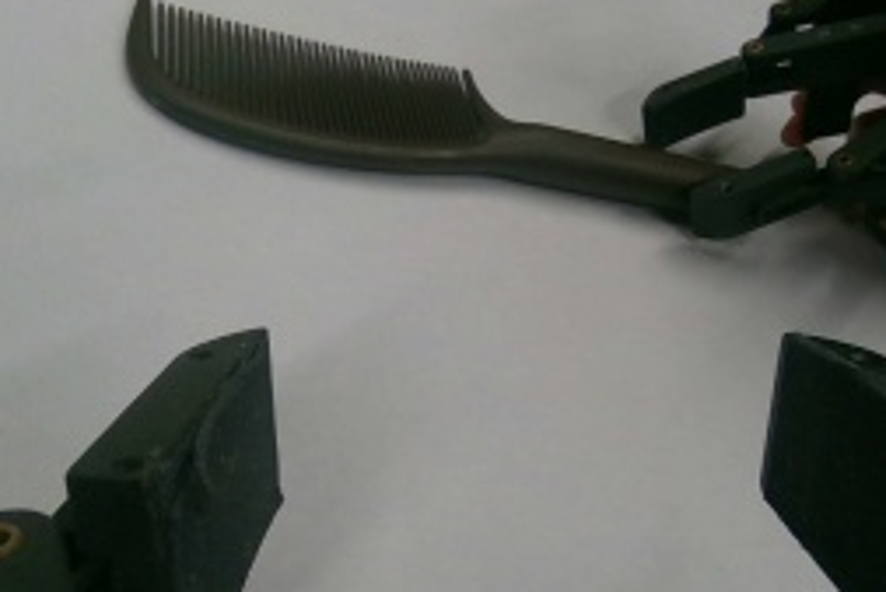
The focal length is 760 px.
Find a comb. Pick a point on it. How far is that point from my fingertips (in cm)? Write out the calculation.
Where the fingertips would meet: at (512, 385), depth ≈ 11.2 cm
Comb: at (306, 99), depth ≈ 21.9 cm
Forward = object depth − fingertip depth = 21.9 − 11.2 = 10.7 cm
Right of the fingertips ≈ -5.0 cm
Down from the fingertips ≈ -8.0 cm
Distance = √(forward² + right² + down²) = √(10.7² + (-5.0)² + (-8.0)²) = 14.3 cm
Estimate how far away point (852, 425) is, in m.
0.088
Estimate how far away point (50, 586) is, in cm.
6.0
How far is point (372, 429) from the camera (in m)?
0.178
